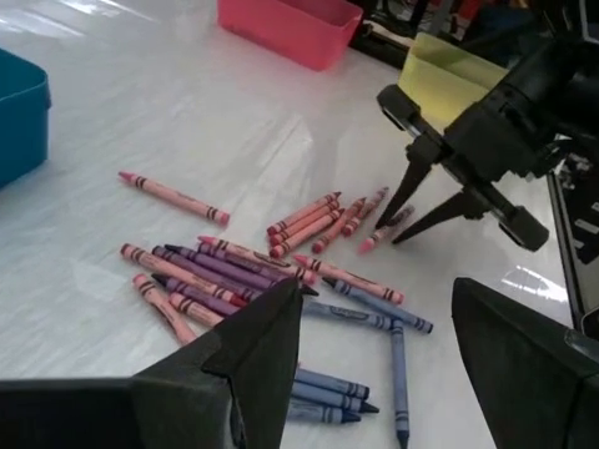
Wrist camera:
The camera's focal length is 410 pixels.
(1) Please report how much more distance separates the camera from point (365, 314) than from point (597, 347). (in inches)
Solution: 9.0 inches
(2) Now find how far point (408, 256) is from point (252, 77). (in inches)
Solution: 12.4 inches
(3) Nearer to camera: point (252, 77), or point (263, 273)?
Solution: Point (263, 273)
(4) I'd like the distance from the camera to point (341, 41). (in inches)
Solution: 23.0 inches
